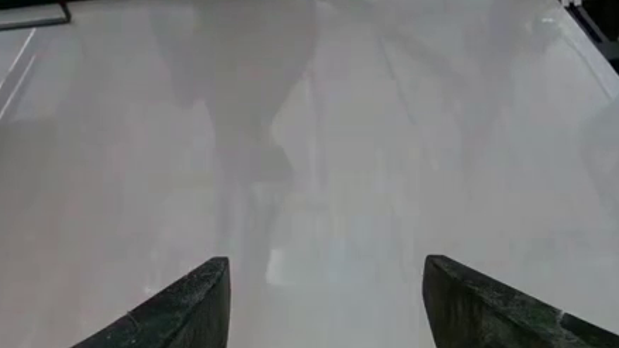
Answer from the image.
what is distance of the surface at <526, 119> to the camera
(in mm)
Maybe 359 millimeters.
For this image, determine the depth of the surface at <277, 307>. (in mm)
I'd say 264 millimeters.
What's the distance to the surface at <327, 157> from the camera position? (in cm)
Approximately 34.3 centimeters.
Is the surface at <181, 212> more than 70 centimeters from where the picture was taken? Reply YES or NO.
NO
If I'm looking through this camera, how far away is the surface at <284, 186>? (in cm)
Maybe 32.6 centimeters.
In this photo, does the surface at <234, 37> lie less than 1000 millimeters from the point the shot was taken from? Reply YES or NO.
YES
